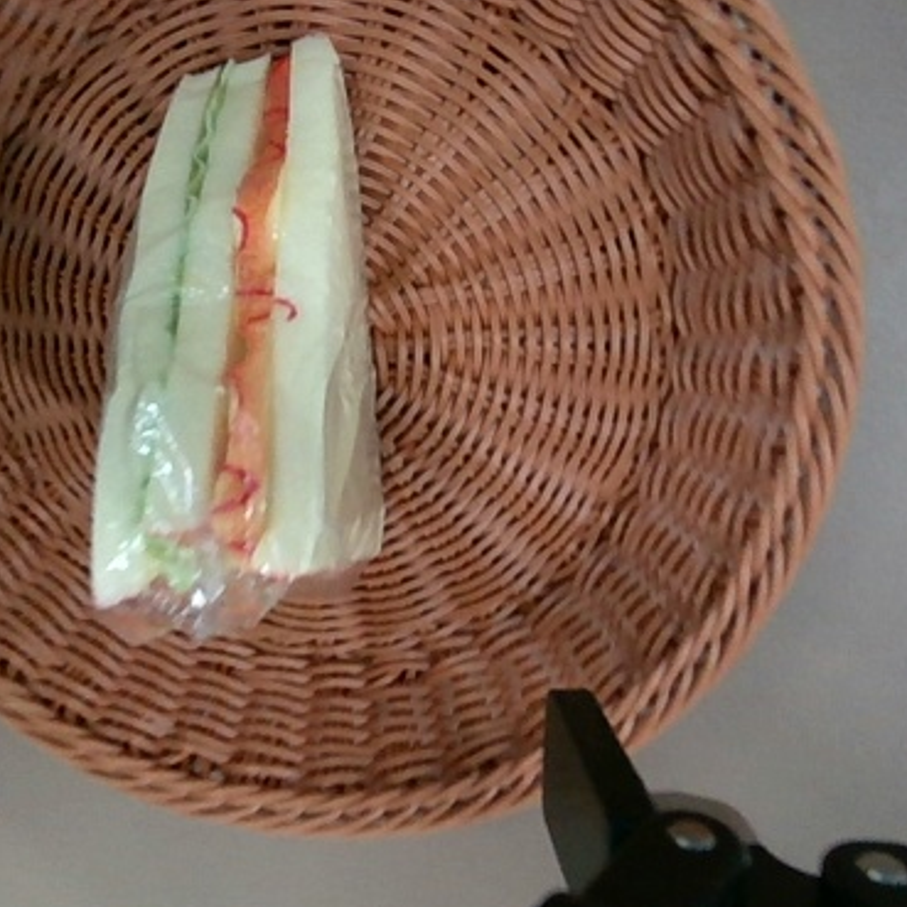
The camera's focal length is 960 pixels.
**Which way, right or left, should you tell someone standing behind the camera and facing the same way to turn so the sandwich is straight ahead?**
left

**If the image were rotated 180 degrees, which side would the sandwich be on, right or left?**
right

